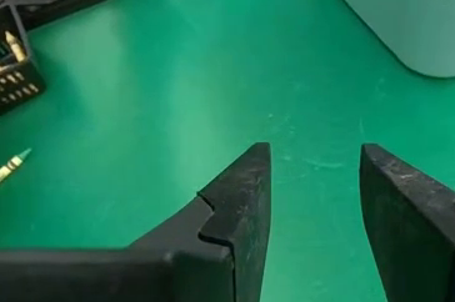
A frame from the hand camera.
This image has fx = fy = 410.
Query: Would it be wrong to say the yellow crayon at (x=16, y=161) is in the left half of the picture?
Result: No.
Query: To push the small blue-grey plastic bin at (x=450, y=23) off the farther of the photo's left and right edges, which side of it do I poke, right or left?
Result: Right.
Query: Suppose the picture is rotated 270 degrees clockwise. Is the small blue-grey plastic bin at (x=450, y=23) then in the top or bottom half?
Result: Top.
